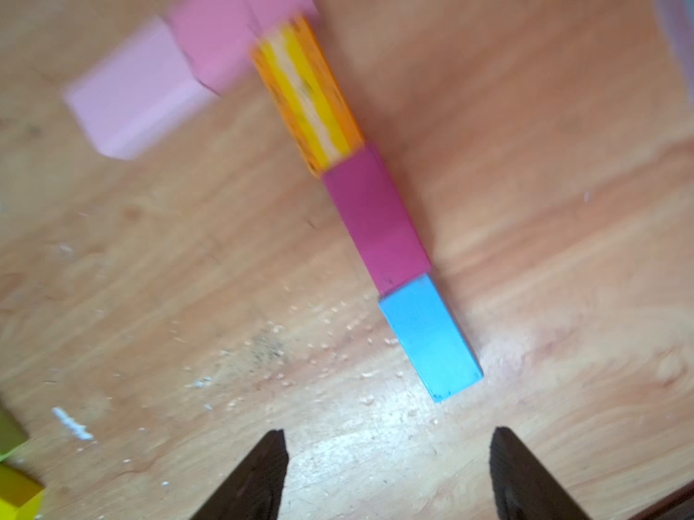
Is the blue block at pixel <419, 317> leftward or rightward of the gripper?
Right, as far as I can tell.

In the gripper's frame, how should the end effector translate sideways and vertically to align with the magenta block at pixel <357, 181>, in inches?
The sideways and vertical offset from the gripper's axis to the magenta block at pixel <357, 181> is 0.6 in left and 2.3 in up.

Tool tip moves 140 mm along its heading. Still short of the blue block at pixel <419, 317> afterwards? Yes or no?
No.

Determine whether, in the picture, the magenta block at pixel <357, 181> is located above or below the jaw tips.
In the picture, the magenta block at pixel <357, 181> is above the jaw tips.

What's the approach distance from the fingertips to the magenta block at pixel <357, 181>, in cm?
The magenta block at pixel <357, 181> is 8.0 cm ahead.

